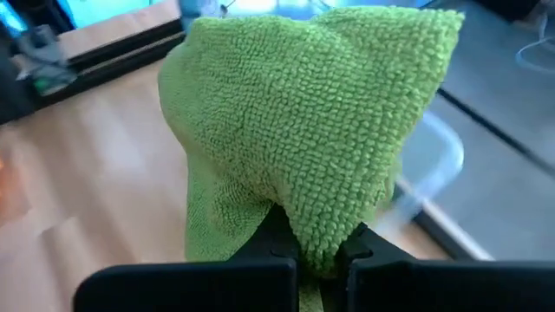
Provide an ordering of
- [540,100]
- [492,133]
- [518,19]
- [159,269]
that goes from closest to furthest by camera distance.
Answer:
[159,269] < [492,133] < [540,100] < [518,19]

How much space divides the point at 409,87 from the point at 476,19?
2813mm

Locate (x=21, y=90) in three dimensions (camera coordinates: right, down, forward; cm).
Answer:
(-40.6, -10.2, 43.2)

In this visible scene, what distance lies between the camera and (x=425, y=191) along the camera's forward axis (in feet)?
0.809

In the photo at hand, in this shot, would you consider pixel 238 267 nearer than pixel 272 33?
Yes

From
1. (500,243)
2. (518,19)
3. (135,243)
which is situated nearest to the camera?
(135,243)

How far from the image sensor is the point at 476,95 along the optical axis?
1.765 m

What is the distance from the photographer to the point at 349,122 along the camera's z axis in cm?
7.6

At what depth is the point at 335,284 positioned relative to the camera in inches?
2.76

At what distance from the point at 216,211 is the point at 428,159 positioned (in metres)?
0.269

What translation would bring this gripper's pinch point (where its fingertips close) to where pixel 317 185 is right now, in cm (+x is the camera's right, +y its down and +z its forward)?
(-0.1, -1.1, -3.3)

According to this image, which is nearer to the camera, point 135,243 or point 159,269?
point 159,269

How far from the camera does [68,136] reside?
1.448 feet

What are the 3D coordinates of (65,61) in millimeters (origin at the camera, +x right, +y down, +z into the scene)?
(-385, -169, 493)

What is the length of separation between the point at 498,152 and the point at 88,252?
1.865 meters

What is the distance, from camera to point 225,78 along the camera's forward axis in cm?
9.6

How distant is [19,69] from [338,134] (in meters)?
0.573

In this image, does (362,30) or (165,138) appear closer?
(362,30)

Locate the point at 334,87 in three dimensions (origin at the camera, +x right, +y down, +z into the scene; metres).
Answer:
(0.014, -0.019, 0.079)

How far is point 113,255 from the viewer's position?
1.148ft

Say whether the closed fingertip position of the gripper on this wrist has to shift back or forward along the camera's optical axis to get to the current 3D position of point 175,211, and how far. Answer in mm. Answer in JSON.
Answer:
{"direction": "forward", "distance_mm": 274}

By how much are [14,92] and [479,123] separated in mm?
1990

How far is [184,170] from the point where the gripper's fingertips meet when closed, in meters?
0.344

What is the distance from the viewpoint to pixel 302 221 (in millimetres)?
76

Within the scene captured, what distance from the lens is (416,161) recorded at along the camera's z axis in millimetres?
320

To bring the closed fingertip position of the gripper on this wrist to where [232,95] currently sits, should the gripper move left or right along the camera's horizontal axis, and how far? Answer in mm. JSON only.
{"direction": "left", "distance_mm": 27}

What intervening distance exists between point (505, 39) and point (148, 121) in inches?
102.76
